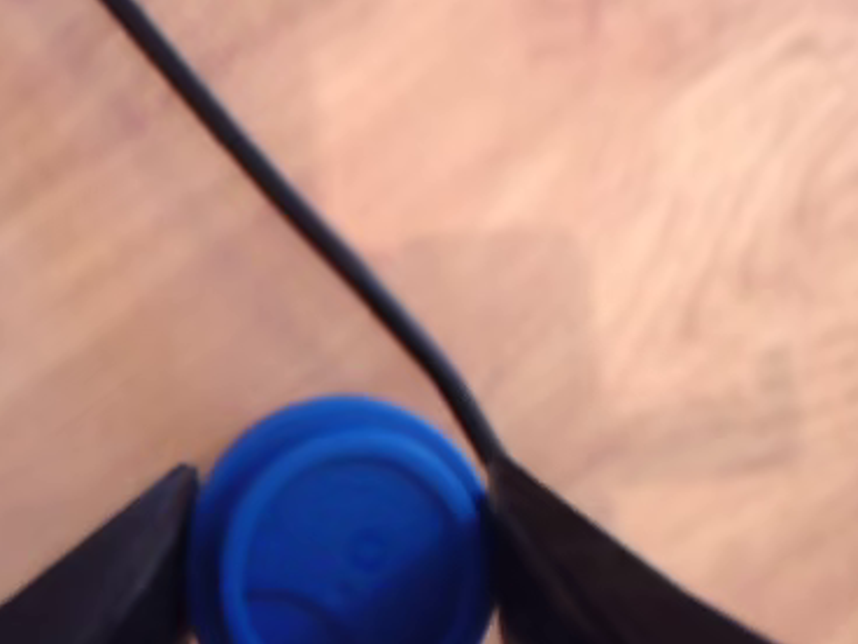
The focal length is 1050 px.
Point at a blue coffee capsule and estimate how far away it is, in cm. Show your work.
Position in the image: (341, 561)
Edges: (187, 573), (485, 559)
Size in pixels = sqrt((485 - 187)^2 + (573 - 559)^2) = 298 px
True size: about 3.2 cm
Depth = focal length * true size / size in pixels = 1050 * 3.2 / 298 = 11.3 cm
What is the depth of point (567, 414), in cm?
17.6
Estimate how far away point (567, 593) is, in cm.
9.6
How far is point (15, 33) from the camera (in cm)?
16.8
